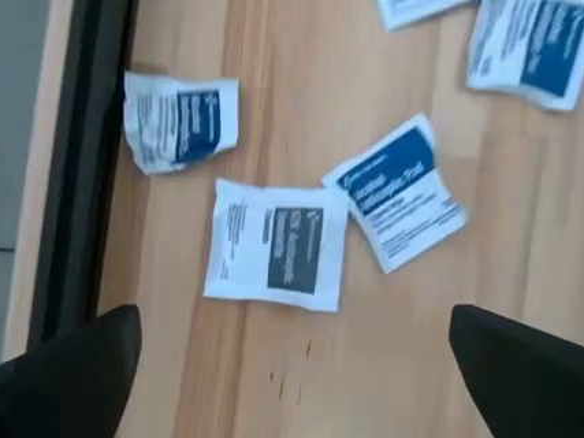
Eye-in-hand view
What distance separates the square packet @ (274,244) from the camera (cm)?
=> 18.5 cm
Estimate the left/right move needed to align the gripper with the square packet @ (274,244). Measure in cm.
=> left by 0.5 cm
